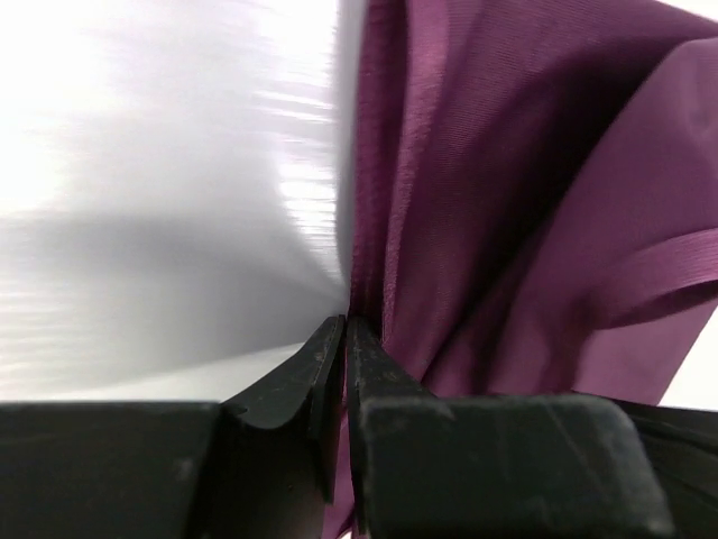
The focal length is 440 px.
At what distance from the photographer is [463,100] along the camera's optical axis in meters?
0.12

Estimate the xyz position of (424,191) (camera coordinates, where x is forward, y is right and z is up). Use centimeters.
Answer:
(12.6, 1.8, 2.4)

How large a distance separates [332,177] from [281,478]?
85 mm

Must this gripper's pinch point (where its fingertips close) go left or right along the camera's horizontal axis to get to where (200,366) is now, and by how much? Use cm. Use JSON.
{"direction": "left", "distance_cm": 4.4}

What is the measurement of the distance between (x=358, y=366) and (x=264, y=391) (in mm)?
23

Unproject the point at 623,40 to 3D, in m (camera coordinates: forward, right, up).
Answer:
(0.119, 0.072, 0.064)

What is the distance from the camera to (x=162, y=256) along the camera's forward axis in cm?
11.3

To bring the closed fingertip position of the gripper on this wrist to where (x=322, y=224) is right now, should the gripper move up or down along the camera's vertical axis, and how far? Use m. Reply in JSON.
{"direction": "up", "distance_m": 0.031}

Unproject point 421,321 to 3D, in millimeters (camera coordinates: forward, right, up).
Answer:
(147, 20, -15)

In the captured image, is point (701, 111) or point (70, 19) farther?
point (701, 111)

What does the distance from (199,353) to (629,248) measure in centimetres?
13.7

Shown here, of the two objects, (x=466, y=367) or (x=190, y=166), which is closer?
(x=190, y=166)

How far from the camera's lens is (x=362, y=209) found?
126mm

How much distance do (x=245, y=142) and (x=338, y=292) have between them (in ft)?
0.18

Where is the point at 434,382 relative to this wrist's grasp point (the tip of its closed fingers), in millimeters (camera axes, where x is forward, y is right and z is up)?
(14, 33, -23)

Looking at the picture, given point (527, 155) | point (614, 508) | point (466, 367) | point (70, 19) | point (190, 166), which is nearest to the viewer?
point (614, 508)

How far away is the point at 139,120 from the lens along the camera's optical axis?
0.10 meters

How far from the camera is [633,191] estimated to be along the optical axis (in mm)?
128

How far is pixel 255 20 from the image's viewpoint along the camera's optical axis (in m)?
0.09

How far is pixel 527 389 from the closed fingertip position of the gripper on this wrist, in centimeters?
7.4

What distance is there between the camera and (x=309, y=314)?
0.14 m

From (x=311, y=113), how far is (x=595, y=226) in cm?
9.2

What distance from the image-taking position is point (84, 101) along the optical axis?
9.0cm

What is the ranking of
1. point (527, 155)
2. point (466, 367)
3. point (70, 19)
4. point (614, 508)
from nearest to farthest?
point (614, 508), point (70, 19), point (527, 155), point (466, 367)

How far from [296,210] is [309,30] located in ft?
0.14

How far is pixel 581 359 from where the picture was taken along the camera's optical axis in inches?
6.15

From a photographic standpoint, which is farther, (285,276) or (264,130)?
(285,276)
